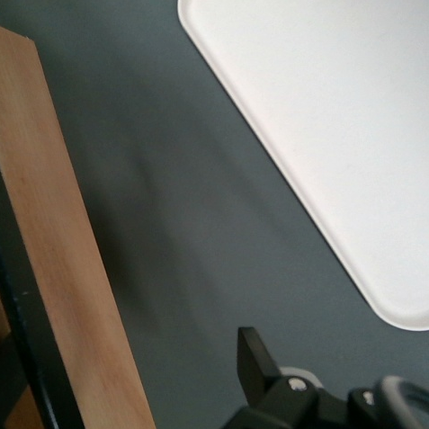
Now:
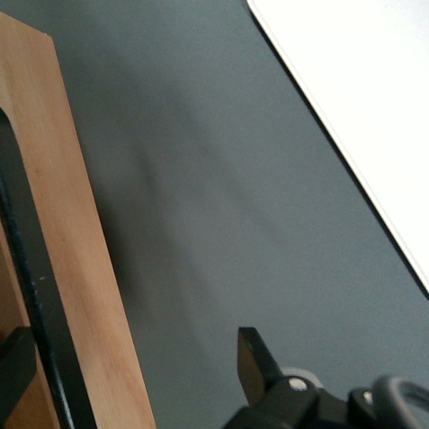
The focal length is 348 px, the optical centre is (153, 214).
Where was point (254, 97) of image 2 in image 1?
[193, 112]
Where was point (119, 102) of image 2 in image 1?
[70, 121]
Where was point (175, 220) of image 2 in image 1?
[129, 234]
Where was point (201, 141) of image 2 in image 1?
[147, 156]
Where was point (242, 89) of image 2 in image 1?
[182, 105]
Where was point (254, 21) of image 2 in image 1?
[188, 38]
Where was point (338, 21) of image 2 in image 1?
[266, 36]
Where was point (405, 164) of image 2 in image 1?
[338, 173]
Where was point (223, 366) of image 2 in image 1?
[183, 374]
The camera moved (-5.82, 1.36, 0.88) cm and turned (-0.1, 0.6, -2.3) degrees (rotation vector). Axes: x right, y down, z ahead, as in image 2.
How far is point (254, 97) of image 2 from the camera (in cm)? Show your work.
Match in image 1: (193, 112)
Lens distortion: small
Corrected for the turn = (193, 112) rotated by (0.1, -0.6, 2.3) degrees = (193, 113)
Disparity in x = 193 − 254 = -61 px
Pixels from centre = 193 − 153 = 40 px
Depth = (focal length × move right − pixels from centre × move ahead) / disparity = (348 × (-5.82) − 40 × 0.88) / (-61) = (-2025.36 − 35.2) / (-61) = -2060.56 / (-61) = 33.8 cm
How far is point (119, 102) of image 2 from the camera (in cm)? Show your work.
Match in image 1: (70, 121)
Lens distortion: small
Corrected for the turn = (70, 121) rotated by (0.1, -0.6, 2.3) degrees = (70, 117)
Disparity in x = 70 − 119 = -49 px
Pixels from centre = 70 − 153 = -83 px
Depth = (focal length × move right − pixels from centre × move ahead) / disparity = (348 × (-5.82) − (-83) × 0.88) / (-49) = (-2025.36 − (-73.04)) / (-49) = -1952.32 / (-49) = 39.8 cm
